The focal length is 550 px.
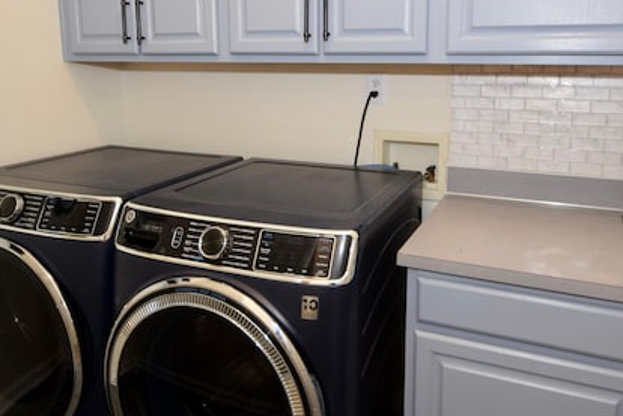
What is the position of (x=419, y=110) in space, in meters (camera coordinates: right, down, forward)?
(0.38, -0.34, 1.89)

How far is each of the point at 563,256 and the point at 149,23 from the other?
155 cm

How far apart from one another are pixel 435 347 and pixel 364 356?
0.18m

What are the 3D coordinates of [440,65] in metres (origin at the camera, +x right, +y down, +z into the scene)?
(0.44, -0.49, 1.83)

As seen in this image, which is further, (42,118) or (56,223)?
(42,118)

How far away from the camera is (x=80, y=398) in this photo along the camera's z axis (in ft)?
5.48

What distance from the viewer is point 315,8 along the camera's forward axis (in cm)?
166

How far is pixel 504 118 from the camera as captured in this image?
1.75 meters

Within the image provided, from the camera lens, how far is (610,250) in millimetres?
1343

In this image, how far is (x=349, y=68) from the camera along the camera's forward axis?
1.97m

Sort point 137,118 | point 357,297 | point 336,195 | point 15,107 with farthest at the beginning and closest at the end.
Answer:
point 137,118 > point 15,107 > point 336,195 > point 357,297

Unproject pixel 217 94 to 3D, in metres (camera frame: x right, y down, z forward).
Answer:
(-0.38, -0.47, 2.27)

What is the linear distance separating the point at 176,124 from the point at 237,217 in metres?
1.13

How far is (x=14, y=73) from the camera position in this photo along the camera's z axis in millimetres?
2053

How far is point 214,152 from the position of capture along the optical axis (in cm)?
234

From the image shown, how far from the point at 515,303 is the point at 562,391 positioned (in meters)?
0.23

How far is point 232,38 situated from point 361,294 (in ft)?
3.24

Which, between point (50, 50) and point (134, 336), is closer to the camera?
point (134, 336)

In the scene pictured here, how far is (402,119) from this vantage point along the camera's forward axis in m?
1.92

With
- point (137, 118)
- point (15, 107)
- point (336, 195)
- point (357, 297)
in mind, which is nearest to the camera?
point (357, 297)

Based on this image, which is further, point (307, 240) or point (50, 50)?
point (50, 50)

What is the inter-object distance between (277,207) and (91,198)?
1.83ft

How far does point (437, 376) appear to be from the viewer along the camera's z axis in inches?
55.5
